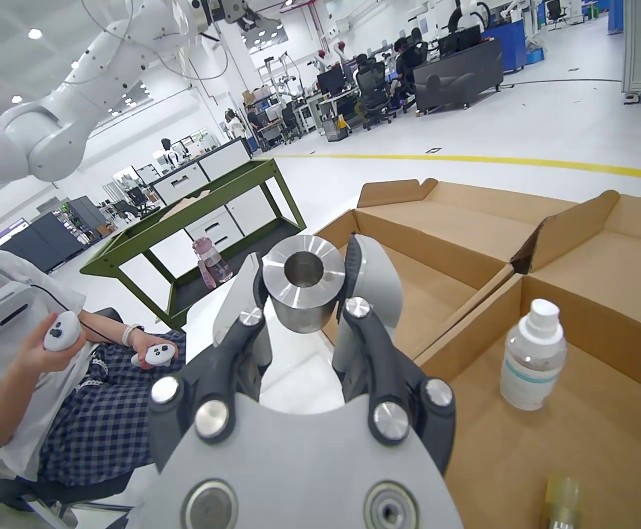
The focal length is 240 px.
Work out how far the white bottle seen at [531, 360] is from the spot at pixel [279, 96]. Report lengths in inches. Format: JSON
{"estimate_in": 270.0}
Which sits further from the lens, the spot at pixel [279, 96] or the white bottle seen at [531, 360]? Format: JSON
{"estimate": "spot at pixel [279, 96]"}
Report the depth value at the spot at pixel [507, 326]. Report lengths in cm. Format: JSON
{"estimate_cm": 26.5}
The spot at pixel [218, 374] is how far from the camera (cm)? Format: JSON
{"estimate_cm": 6.8}
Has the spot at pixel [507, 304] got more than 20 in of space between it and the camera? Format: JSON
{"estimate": false}
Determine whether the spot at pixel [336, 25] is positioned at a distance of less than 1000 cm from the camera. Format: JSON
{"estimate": true}
